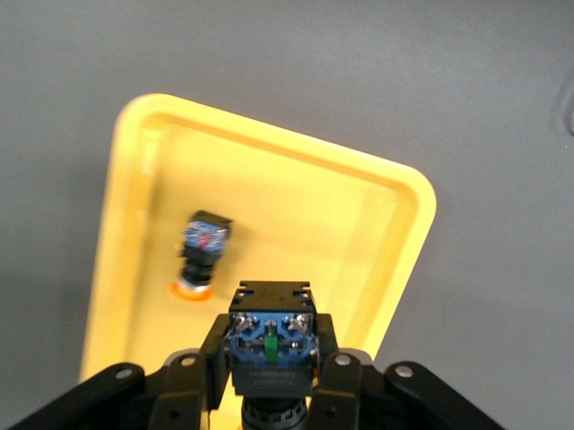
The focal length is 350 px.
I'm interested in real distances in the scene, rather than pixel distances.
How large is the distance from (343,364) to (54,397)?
0.414 metres

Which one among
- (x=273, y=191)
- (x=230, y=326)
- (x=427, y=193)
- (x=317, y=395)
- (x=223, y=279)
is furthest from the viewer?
(x=223, y=279)

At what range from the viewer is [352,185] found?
0.310m

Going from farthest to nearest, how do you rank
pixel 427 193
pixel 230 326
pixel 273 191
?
1. pixel 273 191
2. pixel 427 193
3. pixel 230 326

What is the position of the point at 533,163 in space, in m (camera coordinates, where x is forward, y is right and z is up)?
(0.302, 0.214, 0.046)

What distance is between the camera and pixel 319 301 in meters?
0.340

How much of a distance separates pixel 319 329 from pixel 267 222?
0.185 metres

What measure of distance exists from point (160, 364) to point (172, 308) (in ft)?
0.226

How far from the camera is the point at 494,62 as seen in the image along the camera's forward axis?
0.281m

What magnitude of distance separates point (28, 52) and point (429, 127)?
0.344 meters

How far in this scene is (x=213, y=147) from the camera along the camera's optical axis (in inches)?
11.94

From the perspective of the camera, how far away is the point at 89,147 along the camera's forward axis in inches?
12.13

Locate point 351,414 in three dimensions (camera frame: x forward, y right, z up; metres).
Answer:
(0.085, 0.015, -0.049)

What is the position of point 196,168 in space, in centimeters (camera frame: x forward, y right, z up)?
(30.9, -8.2, 4.2)

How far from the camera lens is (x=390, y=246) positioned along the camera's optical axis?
316mm

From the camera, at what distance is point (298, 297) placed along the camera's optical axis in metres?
0.148

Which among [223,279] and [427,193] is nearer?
[427,193]

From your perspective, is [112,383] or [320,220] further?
[320,220]

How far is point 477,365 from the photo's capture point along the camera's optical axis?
35.8 centimetres

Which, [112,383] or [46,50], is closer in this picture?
[112,383]

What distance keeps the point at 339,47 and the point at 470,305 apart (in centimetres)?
27.1

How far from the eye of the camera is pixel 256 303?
143 mm

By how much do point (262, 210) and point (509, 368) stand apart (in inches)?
12.00
